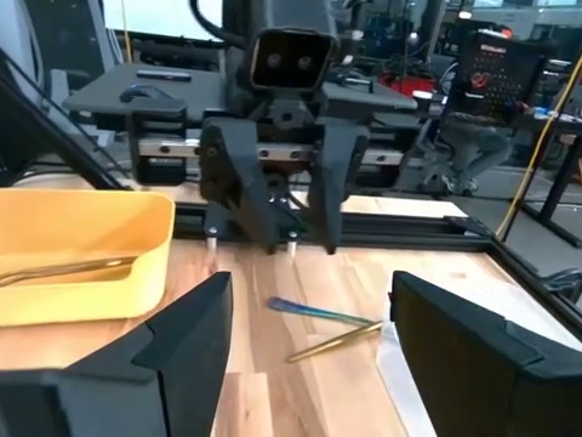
Where is the yellow bin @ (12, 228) left-right relative to the gripper fingers, and how far?
Answer:
It's 297mm to the left.
Would a 200mm advance of the TCP along its approach vector fall short of the yellow bin? Return a boolean.
Answer:
true
